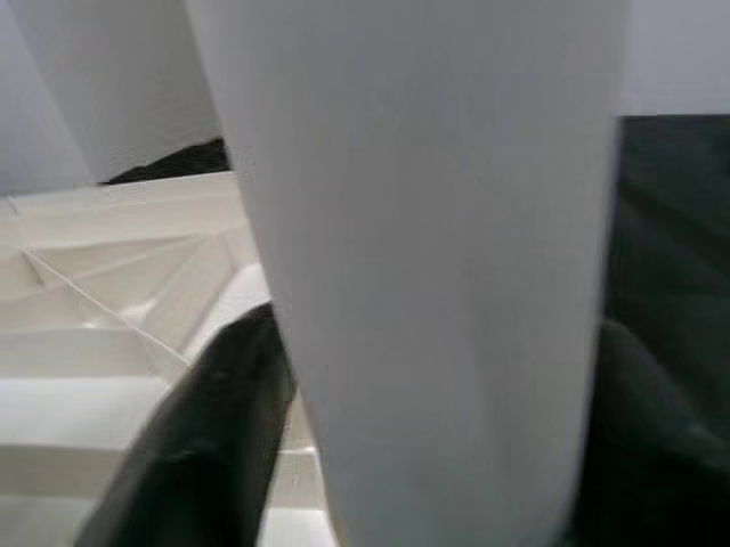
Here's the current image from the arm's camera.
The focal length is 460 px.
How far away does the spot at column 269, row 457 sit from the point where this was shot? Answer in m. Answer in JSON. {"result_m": 0.069}
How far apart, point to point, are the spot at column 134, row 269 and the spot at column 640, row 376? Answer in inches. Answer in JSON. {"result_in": 11.4}
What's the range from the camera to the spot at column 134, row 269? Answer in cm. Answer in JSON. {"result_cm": 28.7}
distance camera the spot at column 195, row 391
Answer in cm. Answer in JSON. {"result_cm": 6.5}
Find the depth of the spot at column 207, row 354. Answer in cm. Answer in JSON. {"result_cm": 7.3}
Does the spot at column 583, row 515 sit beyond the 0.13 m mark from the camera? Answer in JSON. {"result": false}
